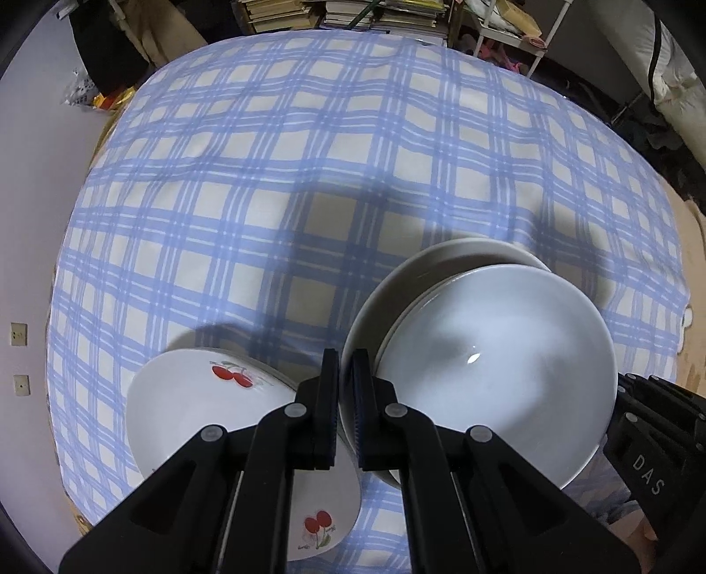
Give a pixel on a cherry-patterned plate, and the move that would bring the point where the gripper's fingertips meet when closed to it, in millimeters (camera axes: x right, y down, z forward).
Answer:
[198, 397], offset (-105, 41, 27)

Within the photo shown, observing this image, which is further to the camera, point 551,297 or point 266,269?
point 266,269

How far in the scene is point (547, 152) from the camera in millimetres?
180

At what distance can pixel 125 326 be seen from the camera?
0.176 meters

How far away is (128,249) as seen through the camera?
185 mm

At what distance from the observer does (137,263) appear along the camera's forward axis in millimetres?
183

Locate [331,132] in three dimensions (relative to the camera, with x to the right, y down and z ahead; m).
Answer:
(-0.014, -0.123, 0.190)

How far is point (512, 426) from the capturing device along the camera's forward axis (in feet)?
0.376

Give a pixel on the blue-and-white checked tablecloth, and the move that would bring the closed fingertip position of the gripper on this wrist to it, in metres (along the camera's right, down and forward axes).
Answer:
(308, 176), offset (-0.029, -0.115, 0.054)

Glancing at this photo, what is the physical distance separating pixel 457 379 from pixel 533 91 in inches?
12.52

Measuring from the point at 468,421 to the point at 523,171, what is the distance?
19.5 cm

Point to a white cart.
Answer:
(529,35)

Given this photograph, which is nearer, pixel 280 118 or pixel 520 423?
pixel 520 423

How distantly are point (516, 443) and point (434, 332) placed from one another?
0.083 metres

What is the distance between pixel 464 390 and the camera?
12.7 cm

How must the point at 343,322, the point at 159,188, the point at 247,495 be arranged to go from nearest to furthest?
the point at 247,495, the point at 343,322, the point at 159,188

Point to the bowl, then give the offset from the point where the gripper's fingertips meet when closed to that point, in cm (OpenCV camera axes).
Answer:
(498, 366), offset (7.8, 0.6, -0.7)

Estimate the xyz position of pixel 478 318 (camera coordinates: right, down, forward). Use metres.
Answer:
(0.062, 0.015, 0.120)

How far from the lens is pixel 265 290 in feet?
0.575

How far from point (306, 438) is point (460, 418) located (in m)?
0.093

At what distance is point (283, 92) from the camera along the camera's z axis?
0.201 meters
